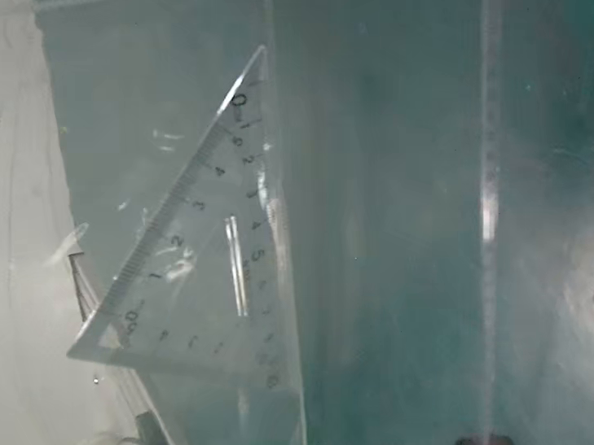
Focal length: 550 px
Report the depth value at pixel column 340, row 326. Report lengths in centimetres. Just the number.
20.1
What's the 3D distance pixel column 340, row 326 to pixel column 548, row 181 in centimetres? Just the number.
11.0
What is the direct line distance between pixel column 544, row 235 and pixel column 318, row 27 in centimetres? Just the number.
9.3
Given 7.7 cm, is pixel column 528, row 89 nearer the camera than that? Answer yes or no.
no
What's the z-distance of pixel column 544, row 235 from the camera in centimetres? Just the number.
11.0
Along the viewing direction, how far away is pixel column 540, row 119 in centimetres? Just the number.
10.3
